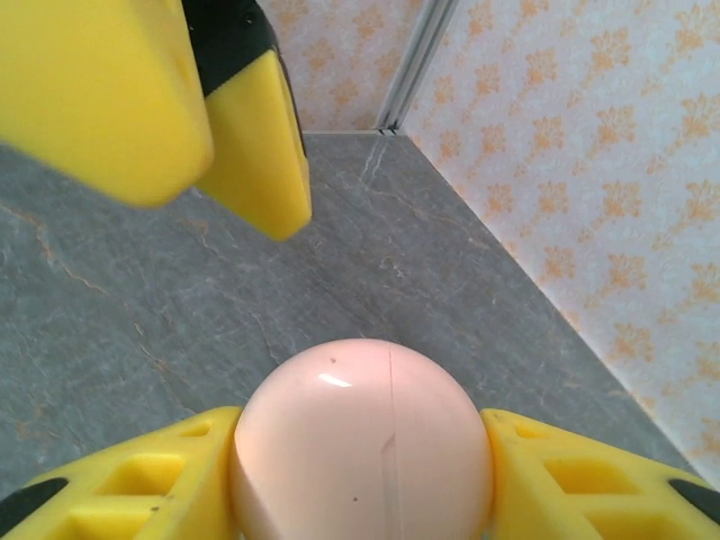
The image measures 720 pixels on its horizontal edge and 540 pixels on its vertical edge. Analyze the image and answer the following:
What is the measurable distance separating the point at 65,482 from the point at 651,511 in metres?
0.081

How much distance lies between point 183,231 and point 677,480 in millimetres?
500

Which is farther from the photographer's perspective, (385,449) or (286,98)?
(286,98)

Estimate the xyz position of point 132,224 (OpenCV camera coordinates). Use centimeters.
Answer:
(-25.2, -4.5, 47.4)

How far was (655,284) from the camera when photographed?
0.549 m

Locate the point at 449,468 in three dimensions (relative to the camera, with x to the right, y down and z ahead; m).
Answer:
(0.014, 0.034, 0.074)

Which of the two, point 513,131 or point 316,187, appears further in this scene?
point 513,131

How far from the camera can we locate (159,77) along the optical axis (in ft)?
0.200

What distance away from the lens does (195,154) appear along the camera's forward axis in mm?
66

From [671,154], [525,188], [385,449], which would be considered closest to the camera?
[385,449]

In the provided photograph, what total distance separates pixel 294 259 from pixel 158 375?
20.1 centimetres

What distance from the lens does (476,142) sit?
738mm

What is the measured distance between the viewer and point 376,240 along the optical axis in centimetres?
59.5

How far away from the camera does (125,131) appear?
61 millimetres

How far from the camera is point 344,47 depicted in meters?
0.722

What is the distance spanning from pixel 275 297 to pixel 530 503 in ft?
1.406

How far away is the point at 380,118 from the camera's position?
2.865 feet
